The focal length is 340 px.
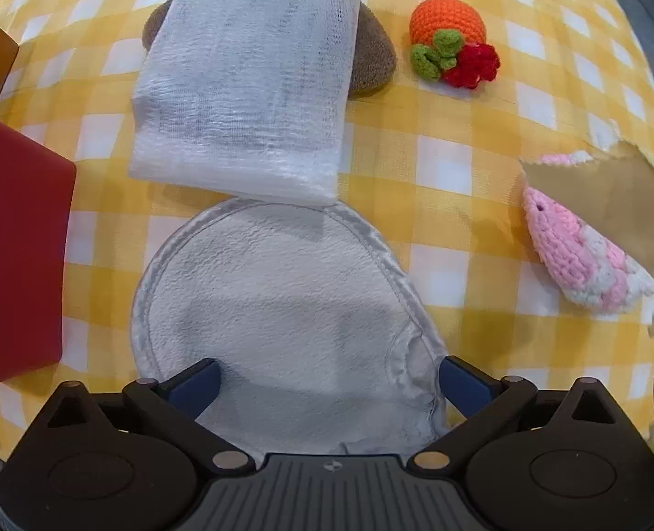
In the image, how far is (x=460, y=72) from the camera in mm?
150

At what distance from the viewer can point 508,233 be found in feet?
0.529

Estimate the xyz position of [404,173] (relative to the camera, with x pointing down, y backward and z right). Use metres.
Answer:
(-0.044, -0.158, 0.037)

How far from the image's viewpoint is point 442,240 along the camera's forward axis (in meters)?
0.160

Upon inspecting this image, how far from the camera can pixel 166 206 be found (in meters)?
0.151

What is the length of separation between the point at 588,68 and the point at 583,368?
0.210m

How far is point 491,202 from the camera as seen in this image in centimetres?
16.0

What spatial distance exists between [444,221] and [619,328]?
0.497 ft

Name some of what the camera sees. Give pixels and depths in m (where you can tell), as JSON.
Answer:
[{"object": "brown plush toy", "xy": [375, 50]}, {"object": "white mesh foam sleeve", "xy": [243, 91]}, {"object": "yellow checked tablecloth", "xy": [460, 146], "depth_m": 0.157}, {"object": "red box", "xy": [9, 266]}]

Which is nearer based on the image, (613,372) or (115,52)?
(115,52)

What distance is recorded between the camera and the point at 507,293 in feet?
0.529

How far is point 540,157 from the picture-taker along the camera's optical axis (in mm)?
157

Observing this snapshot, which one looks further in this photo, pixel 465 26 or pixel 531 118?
pixel 531 118

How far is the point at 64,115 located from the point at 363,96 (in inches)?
6.74

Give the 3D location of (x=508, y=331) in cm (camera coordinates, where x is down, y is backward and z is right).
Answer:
(3.4, -16.1, 9.6)

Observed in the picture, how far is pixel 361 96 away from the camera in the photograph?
15.8 centimetres

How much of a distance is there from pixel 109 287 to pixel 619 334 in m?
0.309
